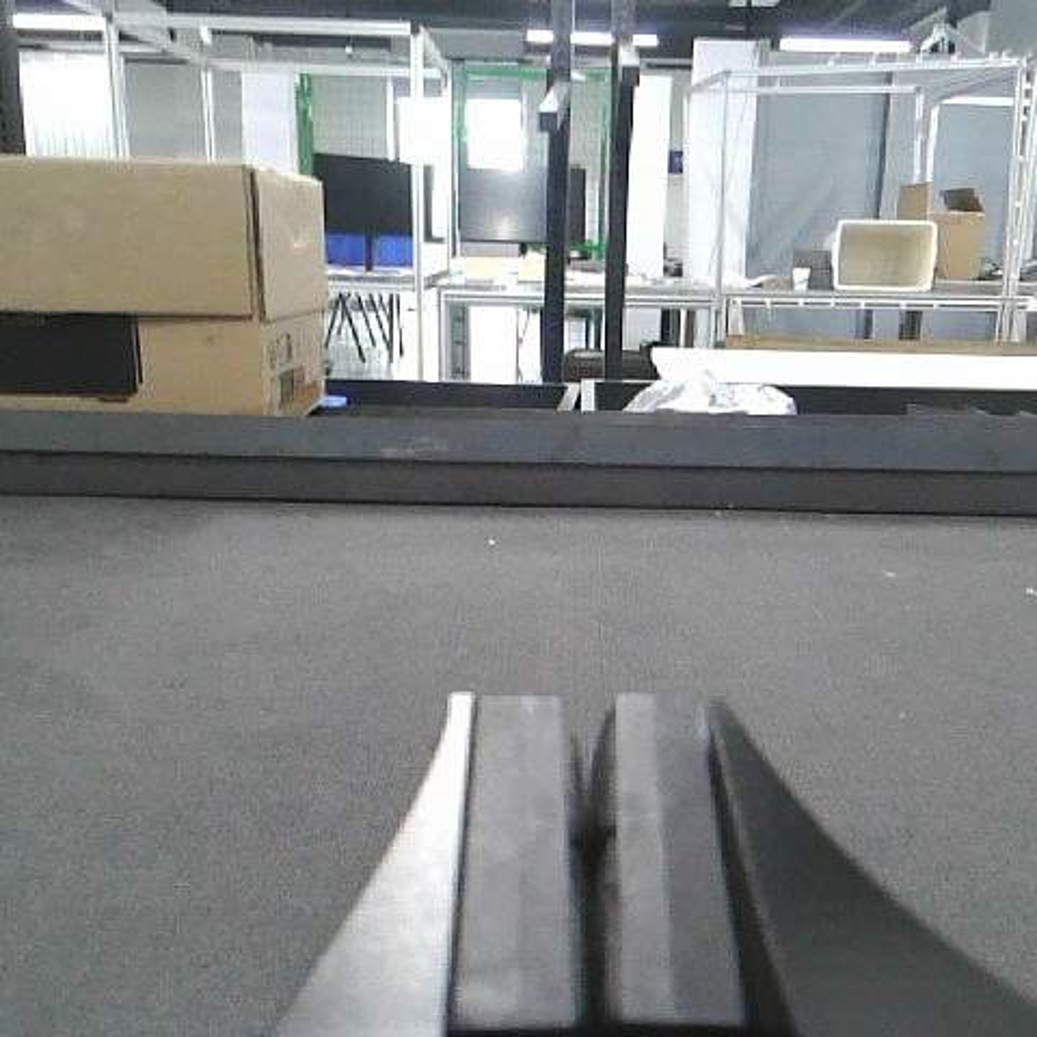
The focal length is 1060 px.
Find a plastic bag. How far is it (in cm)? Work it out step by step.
Position in the image: (701, 394)
Edge pixels: (641, 392), (787, 396)
Apparent size = √((787 − 641)² + (396 − 392)²) = 146 px
Physical size ≈ 24.2 cm
Distance from the camera = focal length × physical size ÷ apparent size = 1060 × 24.2 ÷ 146 = 175.7 cm
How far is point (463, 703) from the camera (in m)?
0.108
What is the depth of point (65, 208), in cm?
91.5
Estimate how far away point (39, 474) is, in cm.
94.6
